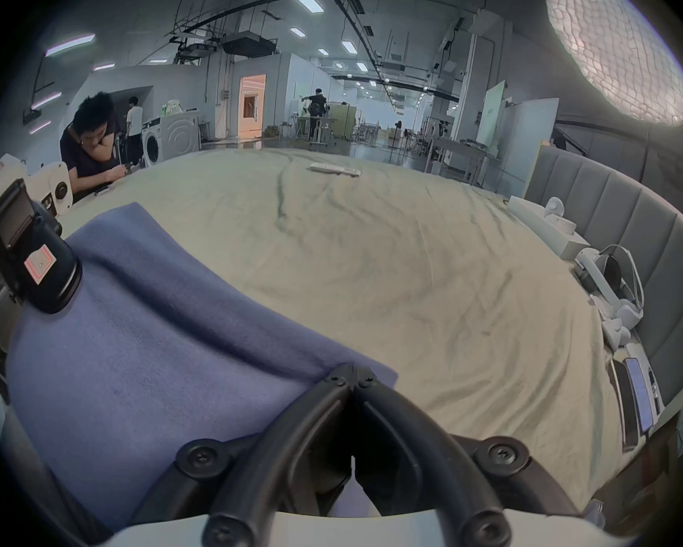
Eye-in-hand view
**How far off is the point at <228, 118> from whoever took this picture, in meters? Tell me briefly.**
From the viewpoint of this photo, the point at <228, 118> is 5.475m away.

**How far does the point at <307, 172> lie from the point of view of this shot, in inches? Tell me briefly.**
The z-distance from the camera to the point at <307, 172> is 22.6in.

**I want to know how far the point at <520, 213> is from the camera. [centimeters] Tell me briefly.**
In camera coordinates, the point at <520, 213> has a depth of 53.8cm.

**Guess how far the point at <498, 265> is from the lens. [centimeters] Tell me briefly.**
The camera is separated from the point at <498, 265> by 30.3cm.

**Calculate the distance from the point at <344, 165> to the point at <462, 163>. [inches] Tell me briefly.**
A straight line from the point at <344, 165> to the point at <462, 163> would be 219.9in long.

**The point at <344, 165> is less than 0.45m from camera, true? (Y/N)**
N.

